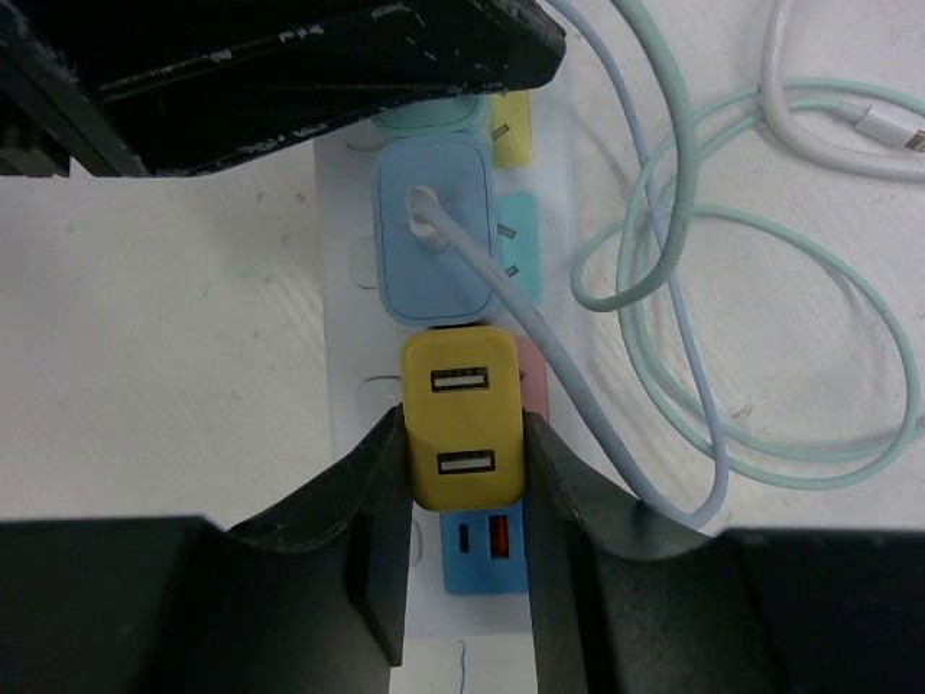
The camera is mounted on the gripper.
Query: Is the yellow charger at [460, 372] thinner than 11 mm in width?
Result: No.
Query: Relative to the light blue plug at [428, 288], where is the yellow charger at [460, 372] along the camera's left/right, up/down and forward/back axes? (Unit: millimeters)
Result: Right 7 mm, then down 19 mm, then back 5 mm.
